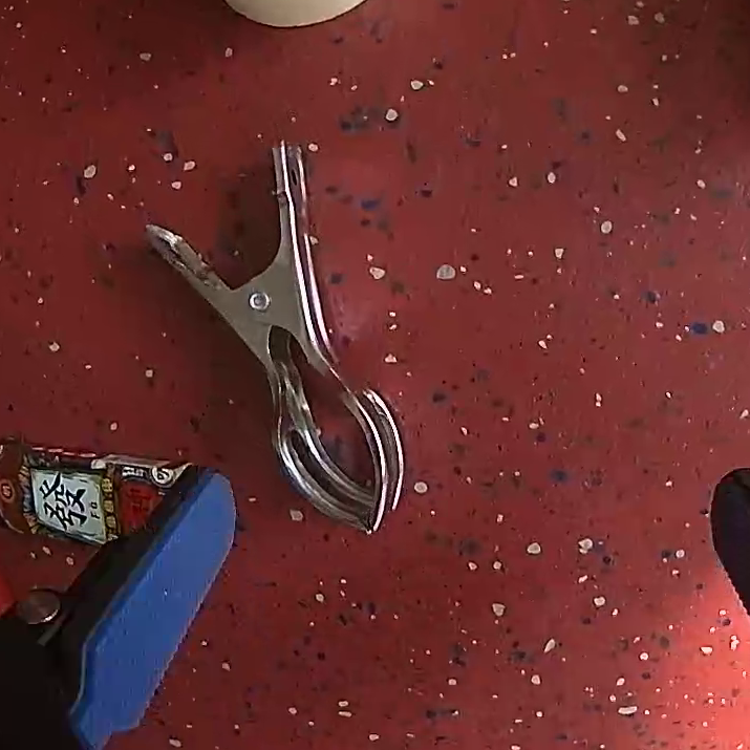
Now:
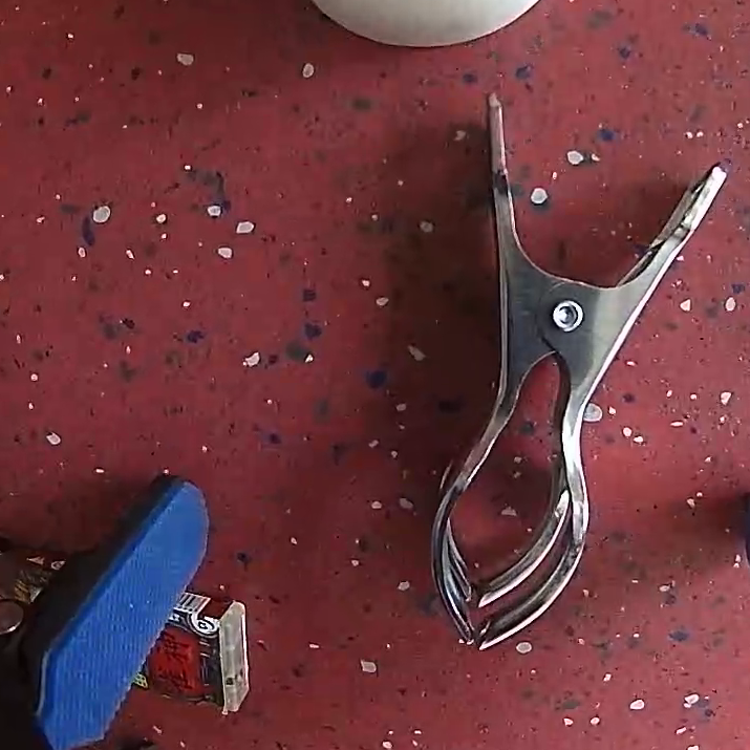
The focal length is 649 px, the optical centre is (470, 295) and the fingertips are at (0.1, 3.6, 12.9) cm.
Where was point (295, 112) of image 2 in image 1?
[221, 82]
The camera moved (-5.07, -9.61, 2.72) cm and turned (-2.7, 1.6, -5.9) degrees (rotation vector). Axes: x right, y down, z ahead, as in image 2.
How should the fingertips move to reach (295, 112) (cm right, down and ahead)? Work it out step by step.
Match in image 1: (221, 82)
Lens distortion: too large to triangulate
Depth by eye ≈ 12.2 cm
Right of the camera ≈ -3.5 cm
Down from the camera ≈ -3.6 cm
From the fingertips = (right, down, depth) - fingertips = (-3.5, -3.6, 12.2) - (0.1, 3.6, 12.9) = (-3.6, -7.2, -0.7) cm
Between the fingers? no
